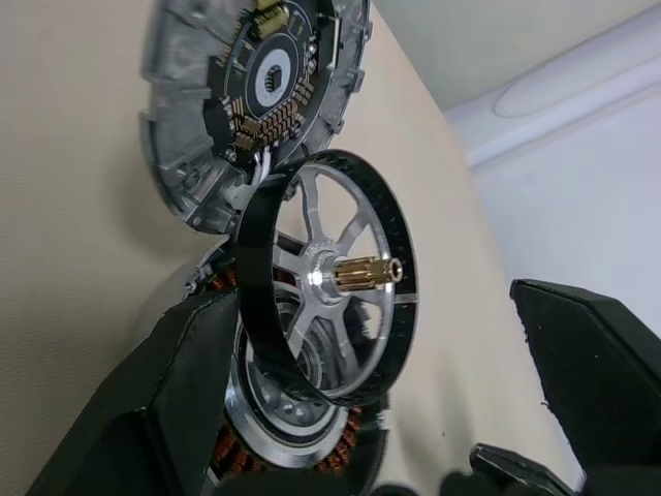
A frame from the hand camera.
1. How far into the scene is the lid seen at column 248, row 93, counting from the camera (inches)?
4.4 in
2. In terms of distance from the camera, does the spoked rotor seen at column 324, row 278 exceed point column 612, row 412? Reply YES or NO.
YES
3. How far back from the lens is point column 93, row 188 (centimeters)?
12.4 cm
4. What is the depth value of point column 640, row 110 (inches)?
32.6 in
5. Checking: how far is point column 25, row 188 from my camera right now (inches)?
4.2 in
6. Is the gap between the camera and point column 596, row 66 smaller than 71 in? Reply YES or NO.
YES
